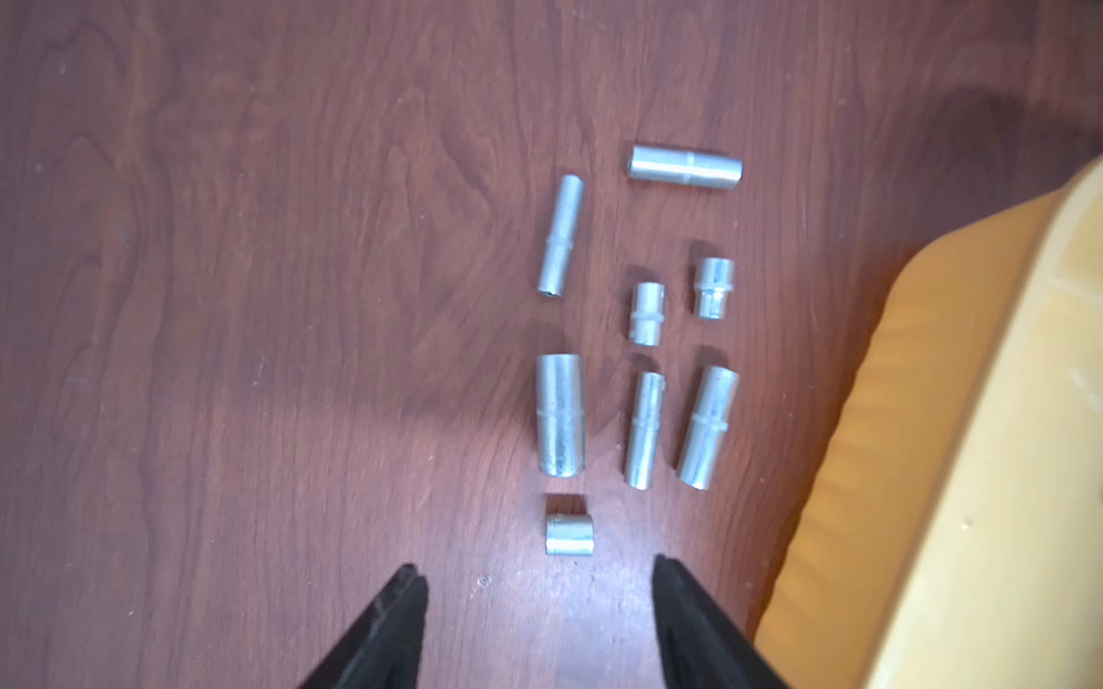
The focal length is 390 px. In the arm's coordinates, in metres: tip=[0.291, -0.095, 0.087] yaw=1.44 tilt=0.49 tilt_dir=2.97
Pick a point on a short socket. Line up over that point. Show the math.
Short socket: at (569, 535)
Spot straight below the gripper: (542, 474)
Error right in the picture: about 0.012 m
Error up in the picture: about -0.020 m
Picture right, in the arm's axes = (cos(yaw), sin(yaw)) = (cos(1.44), sin(1.44)) = (0.130, 0.991)
Picture up, in the arm's axes = (-sin(yaw), cos(yaw)) = (-0.991, 0.130)
Move = error right * picture right + error up * picture up = 0.012 * (0.130, 0.991) + (-0.020) * (-0.991, 0.130) = (0.021, 0.009) m
New position = tip + move = (0.291, -0.095) + (0.021, 0.009) = (0.312, -0.086) m
Length of the move = sqrt(0.021^2 + 0.009^2) = 0.023 m
Lined up to begin with (within 0.02 m)? 0.023 >= 0.02, so no
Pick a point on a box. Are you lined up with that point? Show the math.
Box: at (960, 460)
Spot straight below the gripper: (542, 474)
Error right in the picture: about 0.121 m
Error up in the picture: about 0.020 m
Picture right, in the arm's axes = (cos(yaw), sin(yaw)) = (cos(1.44), sin(1.44)) = (0.130, 0.991)
Picture up, in the arm's axes = (-sin(yaw), cos(yaw)) = (-0.991, 0.130)
Move = error right * picture right + error up * picture up = 0.121 * (0.130, 0.991) + 0.020 * (-0.991, 0.130) = (-0.004, 0.123) m
New position = tip + move = (0.291, -0.095) + (-0.004, 0.123) = (0.287, 0.028) m
Length of the move = sqrt((-0.004)^2 + 0.123^2) = 0.123 m
Lined up (within 0.02 m)? 0.123 >= 0.02, so no
